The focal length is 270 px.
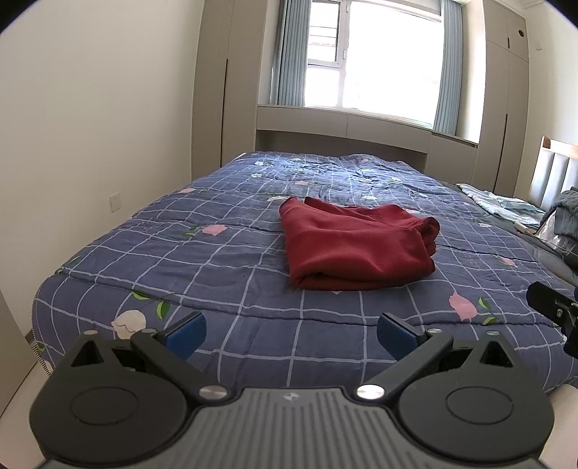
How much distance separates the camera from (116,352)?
0.254ft

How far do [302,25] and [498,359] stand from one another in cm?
275.8

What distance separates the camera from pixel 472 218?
2.203 feet

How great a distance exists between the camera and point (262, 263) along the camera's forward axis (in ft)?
1.186

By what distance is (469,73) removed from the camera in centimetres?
168.9

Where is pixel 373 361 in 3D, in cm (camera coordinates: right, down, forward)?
(7.5, 10.4, 22.7)

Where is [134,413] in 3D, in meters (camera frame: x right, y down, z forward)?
(-0.037, 0.038, 0.045)

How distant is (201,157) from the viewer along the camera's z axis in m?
2.057

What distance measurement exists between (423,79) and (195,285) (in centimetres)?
283.7

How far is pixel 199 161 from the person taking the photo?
81.59 inches

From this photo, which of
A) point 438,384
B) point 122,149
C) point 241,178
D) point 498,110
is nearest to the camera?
point 438,384

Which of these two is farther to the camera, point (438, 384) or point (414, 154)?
point (414, 154)

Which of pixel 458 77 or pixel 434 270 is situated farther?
pixel 458 77

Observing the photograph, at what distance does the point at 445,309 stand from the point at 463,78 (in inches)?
109.00

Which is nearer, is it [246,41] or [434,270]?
[434,270]

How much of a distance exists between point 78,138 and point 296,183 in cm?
105.7

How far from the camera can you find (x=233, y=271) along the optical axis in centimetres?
33.7

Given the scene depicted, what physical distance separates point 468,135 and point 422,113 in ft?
1.751

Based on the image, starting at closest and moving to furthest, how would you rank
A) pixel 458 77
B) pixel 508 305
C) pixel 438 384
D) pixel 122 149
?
pixel 438 384
pixel 508 305
pixel 122 149
pixel 458 77

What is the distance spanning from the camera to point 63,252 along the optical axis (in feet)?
2.928

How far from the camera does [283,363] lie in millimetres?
224

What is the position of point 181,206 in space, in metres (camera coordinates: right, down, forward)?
(-0.242, -0.096, 0.545)

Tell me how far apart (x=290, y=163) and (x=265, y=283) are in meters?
0.963
